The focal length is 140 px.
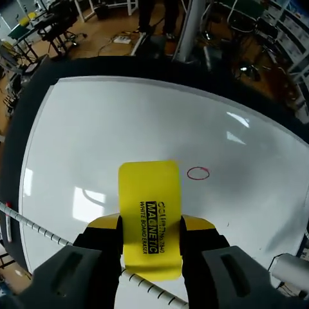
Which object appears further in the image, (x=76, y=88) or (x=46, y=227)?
(x=76, y=88)

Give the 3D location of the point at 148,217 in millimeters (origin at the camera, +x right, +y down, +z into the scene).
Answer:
(-4, 46, 90)

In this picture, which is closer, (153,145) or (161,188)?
(161,188)

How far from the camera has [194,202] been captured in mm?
201

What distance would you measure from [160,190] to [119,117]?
0.170 meters

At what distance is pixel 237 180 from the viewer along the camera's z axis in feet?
0.684

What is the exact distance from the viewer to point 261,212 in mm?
197

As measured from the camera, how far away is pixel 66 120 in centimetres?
22.3

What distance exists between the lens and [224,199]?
0.202 m

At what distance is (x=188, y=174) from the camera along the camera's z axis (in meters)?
0.209

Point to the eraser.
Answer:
(149, 217)

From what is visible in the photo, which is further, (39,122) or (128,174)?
(39,122)

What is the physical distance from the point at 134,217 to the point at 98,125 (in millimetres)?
183

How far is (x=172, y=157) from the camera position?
0.214 metres

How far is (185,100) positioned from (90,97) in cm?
18.6

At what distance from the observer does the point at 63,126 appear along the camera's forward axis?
220 millimetres

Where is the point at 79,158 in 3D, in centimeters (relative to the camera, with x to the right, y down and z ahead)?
(-12.8, 0.7, 21.0)

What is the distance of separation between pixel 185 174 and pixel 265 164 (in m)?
0.188
